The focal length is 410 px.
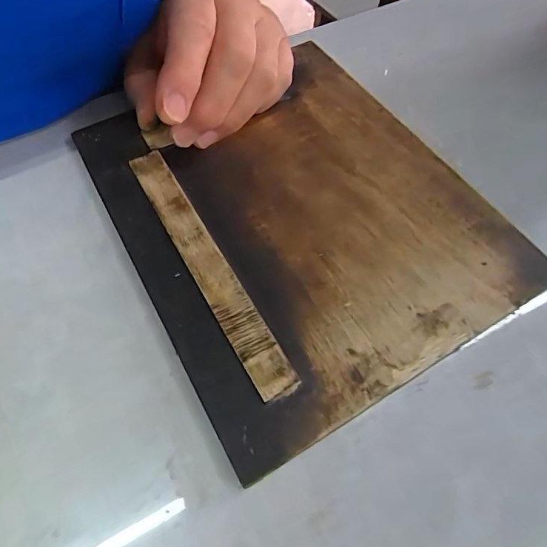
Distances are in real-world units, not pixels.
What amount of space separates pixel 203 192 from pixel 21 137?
0.118m

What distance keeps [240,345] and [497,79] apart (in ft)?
1.005

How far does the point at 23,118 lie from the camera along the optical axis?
0.213 meters

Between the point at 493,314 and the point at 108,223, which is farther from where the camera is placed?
the point at 108,223

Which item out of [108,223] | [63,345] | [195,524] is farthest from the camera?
[108,223]

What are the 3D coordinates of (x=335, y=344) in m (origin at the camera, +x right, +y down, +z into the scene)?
(0.025, 0.028, 0.169)

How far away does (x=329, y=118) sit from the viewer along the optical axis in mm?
228

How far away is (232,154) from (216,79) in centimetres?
4.1

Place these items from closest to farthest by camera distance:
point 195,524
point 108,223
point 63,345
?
point 195,524, point 63,345, point 108,223

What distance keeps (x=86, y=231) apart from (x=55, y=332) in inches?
2.06

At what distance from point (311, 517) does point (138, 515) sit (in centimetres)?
6.0

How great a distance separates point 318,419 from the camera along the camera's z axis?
15.7cm

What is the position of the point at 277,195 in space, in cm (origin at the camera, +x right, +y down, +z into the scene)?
(0.2, -3.9, 20.3)

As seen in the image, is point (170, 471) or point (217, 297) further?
point (217, 297)

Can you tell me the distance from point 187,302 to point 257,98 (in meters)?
0.109

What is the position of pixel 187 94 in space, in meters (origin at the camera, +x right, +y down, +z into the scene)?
(-0.037, -0.078, 0.174)

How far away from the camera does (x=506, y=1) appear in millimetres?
343

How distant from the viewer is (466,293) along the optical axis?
7.13 inches

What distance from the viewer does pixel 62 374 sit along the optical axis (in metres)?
0.166

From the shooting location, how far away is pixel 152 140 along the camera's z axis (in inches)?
8.40

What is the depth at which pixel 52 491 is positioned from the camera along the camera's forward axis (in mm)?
148

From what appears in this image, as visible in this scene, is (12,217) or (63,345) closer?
(63,345)

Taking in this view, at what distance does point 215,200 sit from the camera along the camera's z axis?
0.656 feet
